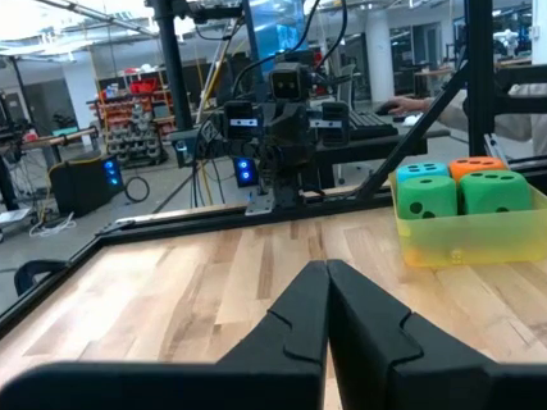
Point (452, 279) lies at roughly 18.8 inches from the camera.
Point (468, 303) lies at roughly 16.9 inches from the camera.
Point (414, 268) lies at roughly 20.4 inches from the camera.
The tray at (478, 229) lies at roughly 19.1 inches from the camera.
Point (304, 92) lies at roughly 24.1 inches from the camera.
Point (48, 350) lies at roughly 18.8 inches from the camera.
